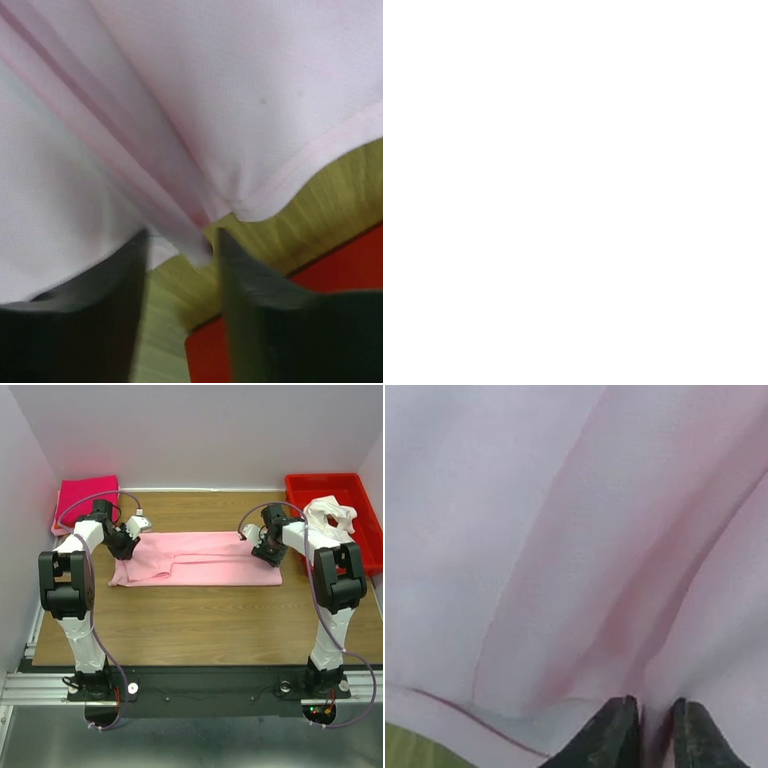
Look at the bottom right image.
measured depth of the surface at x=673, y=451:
0.159 m
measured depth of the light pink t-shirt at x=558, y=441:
0.168 m
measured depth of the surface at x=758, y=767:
0.164 m
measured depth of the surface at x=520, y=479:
0.173 m
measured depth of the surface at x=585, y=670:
0.178 m
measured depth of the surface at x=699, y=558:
0.164 m
